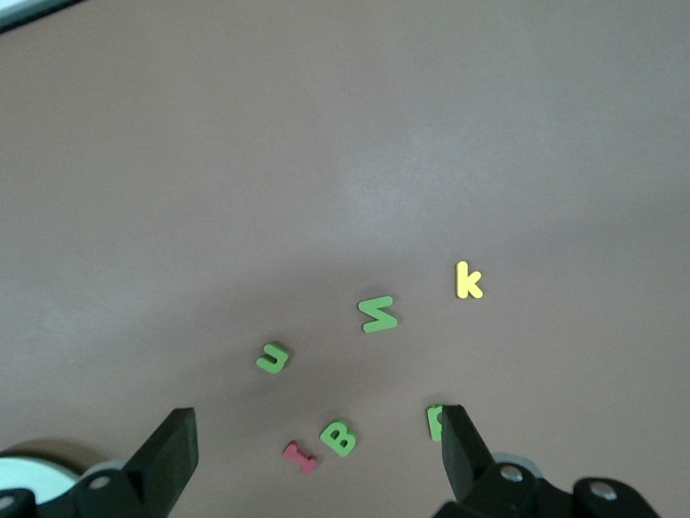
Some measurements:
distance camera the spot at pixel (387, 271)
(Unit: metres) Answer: 0.386m
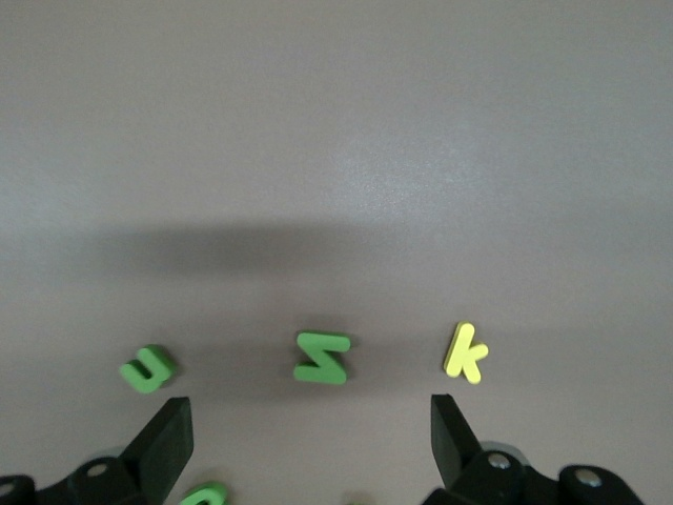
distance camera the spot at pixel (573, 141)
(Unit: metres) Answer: 0.239m
